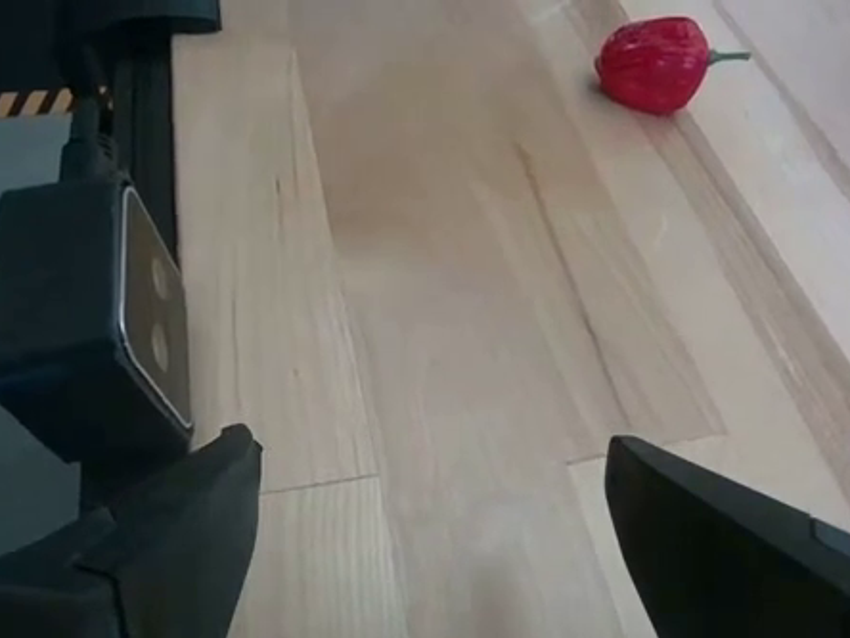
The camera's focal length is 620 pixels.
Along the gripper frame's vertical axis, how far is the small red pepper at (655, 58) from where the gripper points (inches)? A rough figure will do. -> 3 up
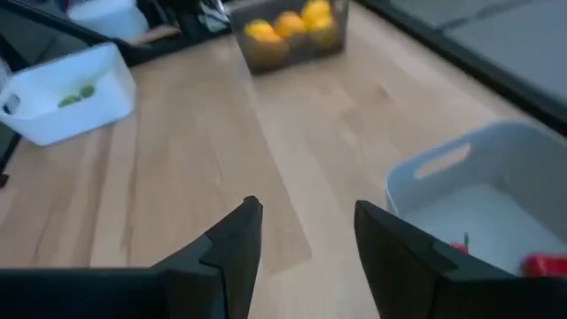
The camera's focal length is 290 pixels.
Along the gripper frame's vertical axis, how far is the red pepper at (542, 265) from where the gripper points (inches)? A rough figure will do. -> 4 down
